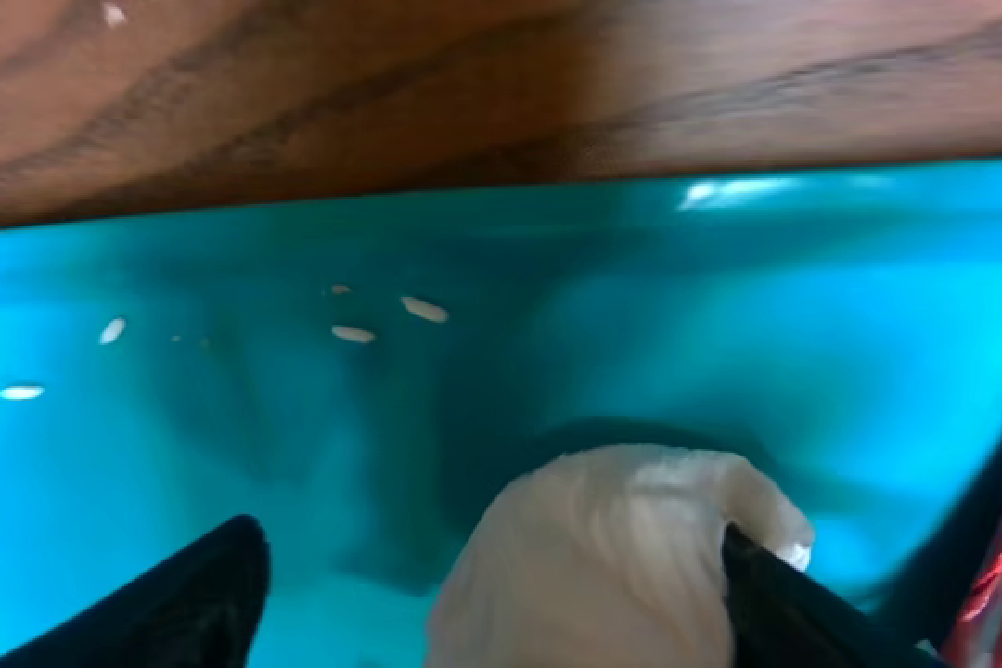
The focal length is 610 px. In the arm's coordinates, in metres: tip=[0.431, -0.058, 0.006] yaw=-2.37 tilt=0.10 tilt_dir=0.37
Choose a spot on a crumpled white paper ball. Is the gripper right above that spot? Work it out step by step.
Crumpled white paper ball: pixel (611, 559)
Going straight down, the gripper lands at: (476, 549)
Error right in the picture ~ 0.020 m
Error up in the picture ~ 0.007 m
Picture right, in the arm's axes = (cos(yaw), sin(yaw)) = (cos(-2.37), sin(-2.37)) = (-0.717, -0.697)
Picture up, in the arm's axes = (-sin(yaw), cos(yaw)) = (0.697, -0.717)
Move = error right * picture right + error up * picture up = 0.020 * (-0.717, -0.697) + 0.007 * (0.697, -0.717) = (-0.009, -0.019) m
Goal = tip + move = (0.431, -0.058) + (-0.009, -0.019) = (0.422, -0.077) m
Distance to move = sqrt((-0.009)**2 + (-0.019)**2) = 0.021 m
Lined up (within 0.02 m)? 0.021 >= 0.02, so no
